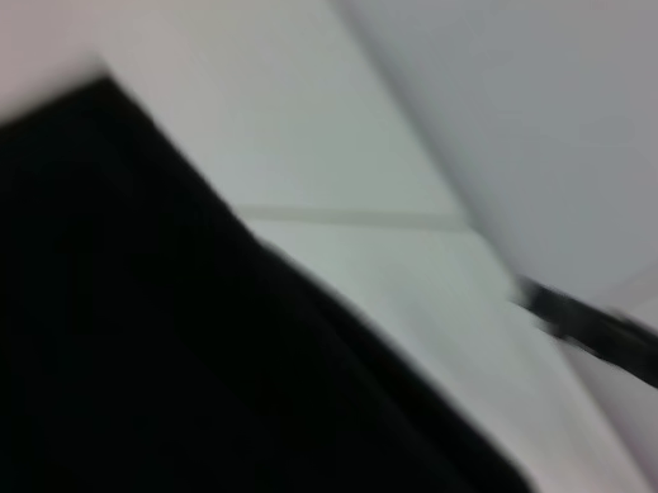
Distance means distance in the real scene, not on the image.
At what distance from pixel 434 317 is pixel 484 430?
9.9 cm

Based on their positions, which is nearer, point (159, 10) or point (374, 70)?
point (159, 10)

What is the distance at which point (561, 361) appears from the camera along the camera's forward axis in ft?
2.572

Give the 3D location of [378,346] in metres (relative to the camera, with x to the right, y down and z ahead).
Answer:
(0.033, 0.068, 0.524)

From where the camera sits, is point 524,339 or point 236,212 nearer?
point 236,212

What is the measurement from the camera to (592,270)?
2.763 feet

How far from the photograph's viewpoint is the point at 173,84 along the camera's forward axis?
21.55 inches

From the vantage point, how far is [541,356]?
2.484 feet

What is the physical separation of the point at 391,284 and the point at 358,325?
9.6 centimetres

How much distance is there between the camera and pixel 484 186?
91.3 centimetres

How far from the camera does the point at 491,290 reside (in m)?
0.760

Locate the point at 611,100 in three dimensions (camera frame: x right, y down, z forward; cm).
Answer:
(30.3, -15.7, 83.3)

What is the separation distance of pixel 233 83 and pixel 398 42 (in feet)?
1.378

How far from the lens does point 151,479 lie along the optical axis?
33.3 centimetres

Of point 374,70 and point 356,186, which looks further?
point 374,70

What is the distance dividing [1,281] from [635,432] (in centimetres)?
69.1

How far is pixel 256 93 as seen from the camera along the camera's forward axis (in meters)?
0.636

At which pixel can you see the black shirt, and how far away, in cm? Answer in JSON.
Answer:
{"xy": [121, 374], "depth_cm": 35.4}
